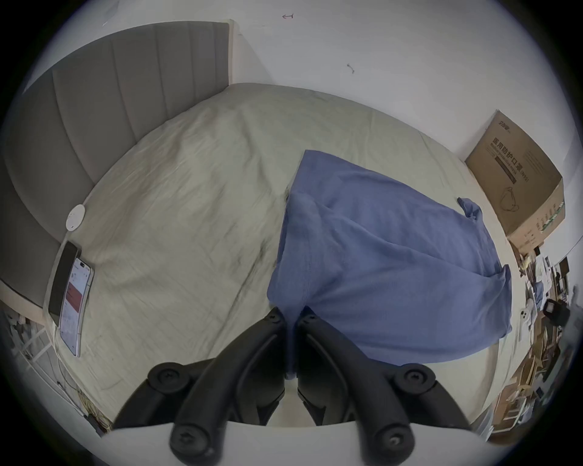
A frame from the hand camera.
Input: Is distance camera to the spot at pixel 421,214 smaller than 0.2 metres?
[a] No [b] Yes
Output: [a]
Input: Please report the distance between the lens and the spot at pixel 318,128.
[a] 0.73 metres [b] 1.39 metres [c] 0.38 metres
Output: [c]
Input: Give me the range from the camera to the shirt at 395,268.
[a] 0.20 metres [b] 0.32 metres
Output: [a]
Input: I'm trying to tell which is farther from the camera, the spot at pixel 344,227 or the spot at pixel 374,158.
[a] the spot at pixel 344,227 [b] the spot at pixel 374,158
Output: [b]
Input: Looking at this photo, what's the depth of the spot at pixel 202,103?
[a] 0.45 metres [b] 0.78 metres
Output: [a]
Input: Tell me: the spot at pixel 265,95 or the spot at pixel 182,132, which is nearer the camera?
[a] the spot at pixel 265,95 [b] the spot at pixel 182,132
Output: [b]
